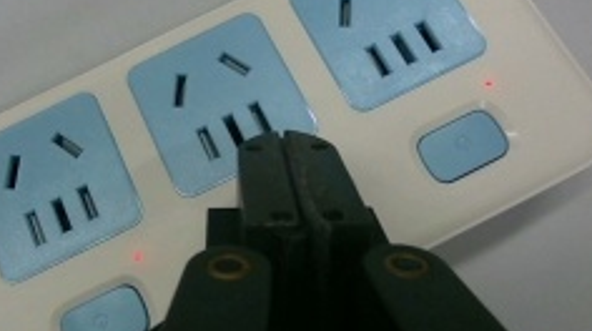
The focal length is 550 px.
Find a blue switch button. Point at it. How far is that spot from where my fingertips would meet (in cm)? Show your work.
Where the fingertips would meet: at (284, 177), depth ~ 11.4 cm
Blue switch button: at (465, 146), depth ~ 11.6 cm
Forward = object depth - fingertip depth = 11.6 - 11.4 = 0.2 cm
Right of the fingertips ~ 3.9 cm
Down from the fingertips ~ -0.6 cm
Distance = sqrt(forward**2 + right**2 + down**2) = sqrt(0.2**2 + 3.9**2 + (-0.6)**2) = 4.0 cm
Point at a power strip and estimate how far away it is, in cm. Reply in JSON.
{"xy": [21, 236], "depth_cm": 12.0}
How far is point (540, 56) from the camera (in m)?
0.120
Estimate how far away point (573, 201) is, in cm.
14.0
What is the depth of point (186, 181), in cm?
11.9
